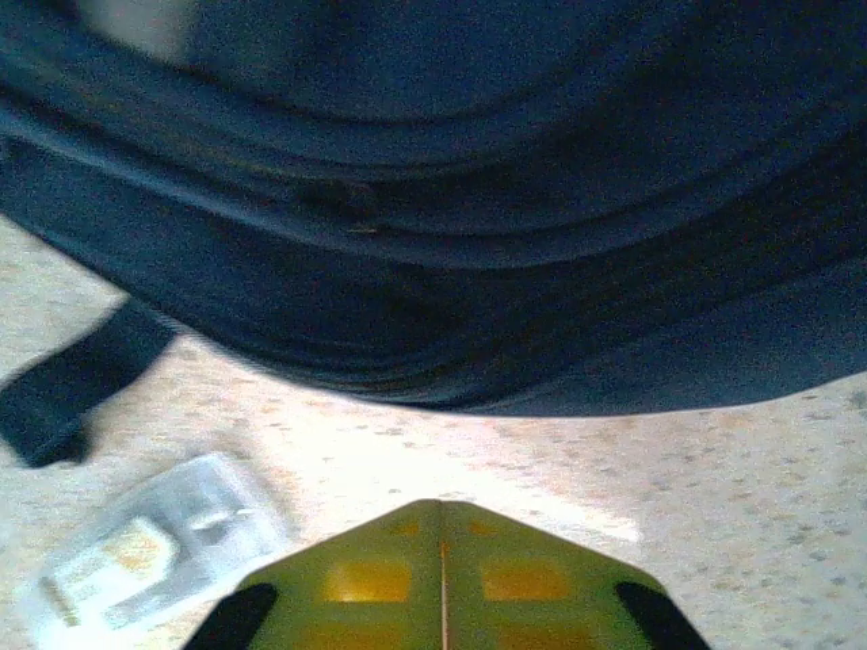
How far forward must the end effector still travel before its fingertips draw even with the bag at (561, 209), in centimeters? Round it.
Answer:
6 centimeters.
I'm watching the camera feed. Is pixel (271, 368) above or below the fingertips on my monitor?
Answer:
Above.
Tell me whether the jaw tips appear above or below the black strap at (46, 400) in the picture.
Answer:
Below.
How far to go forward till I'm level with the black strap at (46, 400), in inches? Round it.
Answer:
3 inches.
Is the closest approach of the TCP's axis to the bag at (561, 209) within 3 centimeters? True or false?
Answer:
False.
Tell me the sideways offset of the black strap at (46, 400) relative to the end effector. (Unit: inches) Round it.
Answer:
6 inches to the left.
